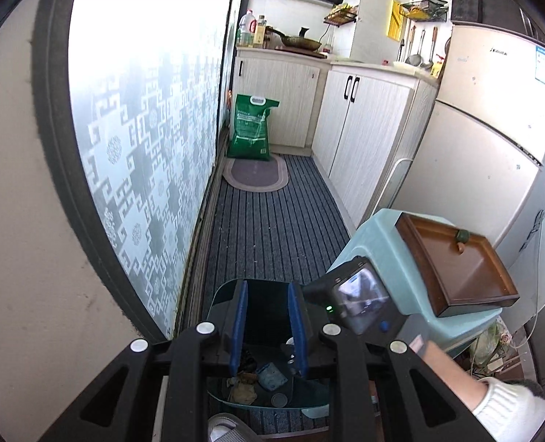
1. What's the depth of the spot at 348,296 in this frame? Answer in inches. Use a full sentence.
Measured from the camera, the spot at 348,296 is 6.6 inches away.
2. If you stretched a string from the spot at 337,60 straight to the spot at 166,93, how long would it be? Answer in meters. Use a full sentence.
Going straight from the spot at 337,60 to the spot at 166,93 covers 1.243 meters.
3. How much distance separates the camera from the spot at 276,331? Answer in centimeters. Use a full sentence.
Looking through the camera, the spot at 276,331 is about 49.5 centimeters away.
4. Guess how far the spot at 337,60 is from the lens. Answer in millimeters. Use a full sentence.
The depth of the spot at 337,60 is 1069 millimeters.
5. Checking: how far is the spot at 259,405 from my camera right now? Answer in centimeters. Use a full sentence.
The range from the camera to the spot at 259,405 is 40.3 centimeters.
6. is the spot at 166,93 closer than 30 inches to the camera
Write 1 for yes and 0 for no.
1
